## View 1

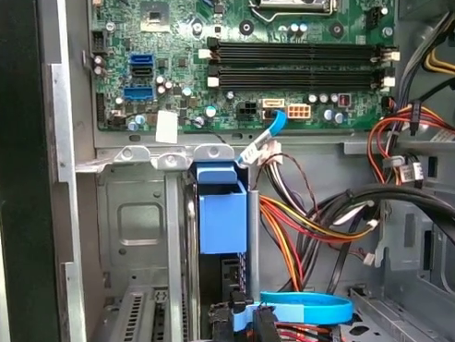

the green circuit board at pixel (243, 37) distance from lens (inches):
12
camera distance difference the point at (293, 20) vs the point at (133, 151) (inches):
6
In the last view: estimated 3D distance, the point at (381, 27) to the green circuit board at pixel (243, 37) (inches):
5
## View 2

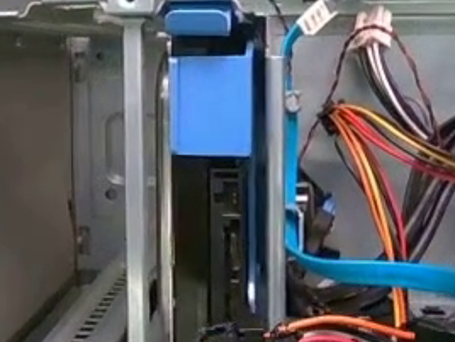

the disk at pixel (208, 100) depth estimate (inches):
7
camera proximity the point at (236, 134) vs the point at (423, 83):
point at (236, 134)
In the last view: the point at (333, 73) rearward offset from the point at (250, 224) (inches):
5
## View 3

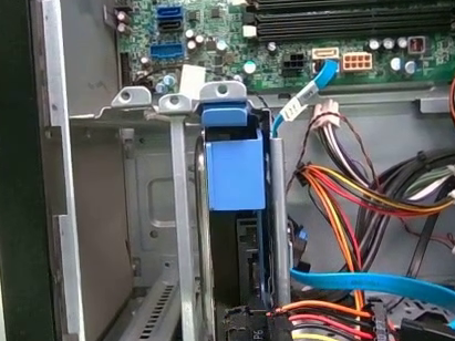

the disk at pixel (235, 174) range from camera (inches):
6
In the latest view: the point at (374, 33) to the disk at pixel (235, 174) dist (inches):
7
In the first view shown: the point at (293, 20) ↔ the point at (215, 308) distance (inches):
9
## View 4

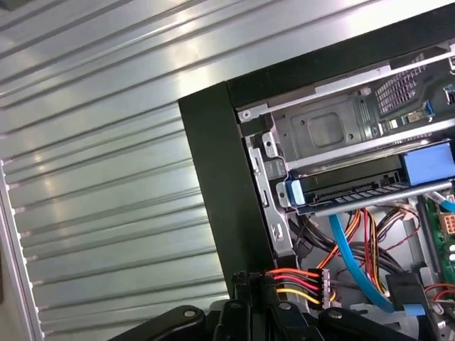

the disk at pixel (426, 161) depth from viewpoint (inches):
7
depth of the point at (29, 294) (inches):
17
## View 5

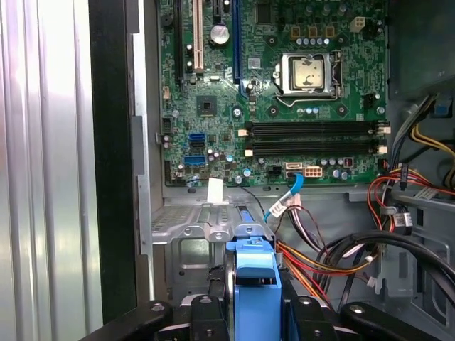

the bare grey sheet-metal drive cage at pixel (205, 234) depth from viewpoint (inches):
7
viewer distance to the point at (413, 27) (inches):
11
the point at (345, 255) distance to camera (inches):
12
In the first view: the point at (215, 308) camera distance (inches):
6
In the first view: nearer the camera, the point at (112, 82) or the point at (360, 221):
point at (112, 82)
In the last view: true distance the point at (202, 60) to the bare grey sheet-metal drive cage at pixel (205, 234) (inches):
8
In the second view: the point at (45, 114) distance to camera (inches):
12
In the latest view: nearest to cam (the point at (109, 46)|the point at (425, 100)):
point at (109, 46)
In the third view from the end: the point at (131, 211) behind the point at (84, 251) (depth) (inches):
4
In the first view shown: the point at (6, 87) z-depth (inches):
5
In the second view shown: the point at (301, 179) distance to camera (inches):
13
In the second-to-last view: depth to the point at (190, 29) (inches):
14
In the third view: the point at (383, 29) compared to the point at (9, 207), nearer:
point at (9, 207)
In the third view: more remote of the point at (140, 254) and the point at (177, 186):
point at (140, 254)
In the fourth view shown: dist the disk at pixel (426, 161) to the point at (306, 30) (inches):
9
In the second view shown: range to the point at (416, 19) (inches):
12
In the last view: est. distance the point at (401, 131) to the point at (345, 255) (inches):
6
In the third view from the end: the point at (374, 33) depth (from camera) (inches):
11
